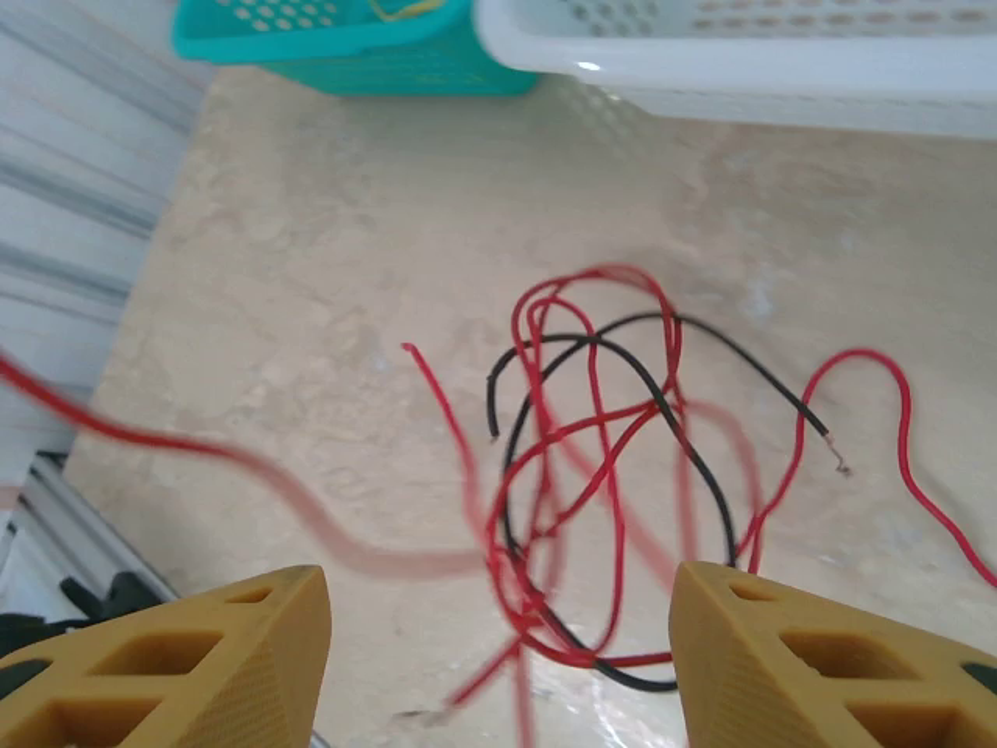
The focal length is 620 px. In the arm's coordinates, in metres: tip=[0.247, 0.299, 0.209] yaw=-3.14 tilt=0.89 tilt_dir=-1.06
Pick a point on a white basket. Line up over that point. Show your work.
White basket: pixel (901, 66)
Where the gripper would land: (743, 562)
Offset right in the picture ≈ 0.074 m
Offset up in the picture ≈ 0.132 m
Picture right, in the arm's axes = (cos(yaw), sin(yaw)) = (cos(-3.14), sin(-3.14)) = (-1.000, -0.002)
Picture up, in the arm's axes = (-sin(yaw), cos(yaw)) = (0.002, -1.000)
Move = offset right × picture right + offset up × picture up = 0.074 × (-1.000, -0.002) + 0.132 × (0.002, -1.000) = (-0.074, -0.132) m
New position = tip + move = (0.247, 0.299) + (-0.074, -0.132) = (0.173, 0.167) m
Distance to move = √((-0.074)² + (-0.132)²) = 0.151 m
Lined up already (within 0.02 m)? 0.151 ≥ 0.02, so no
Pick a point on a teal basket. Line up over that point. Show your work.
Teal basket: pixel (334, 47)
Where the gripper would land: (743, 562)
Offset right in the picture ≈ -0.148 m
Offset up in the picture ≈ 0.245 m
Picture right, in the arm's axes = (cos(yaw), sin(yaw)) = (cos(-3.14), sin(-3.14)) = (-1.000, -0.002)
Picture up, in the arm's axes = (-sin(yaw), cos(yaw)) = (0.002, -1.000)
Move = offset right × picture right + offset up × picture up = -0.148 × (-1.000, -0.002) + 0.245 × (0.002, -1.000) = (0.148, -0.245) m
New position = tip + move = (0.247, 0.299) + (0.148, -0.245) = (0.395, 0.054) m
Distance to move = √(0.148² + (-0.245)²) = 0.286 m
Lined up already (within 0.02 m)? 0.286 ≥ 0.02, so no
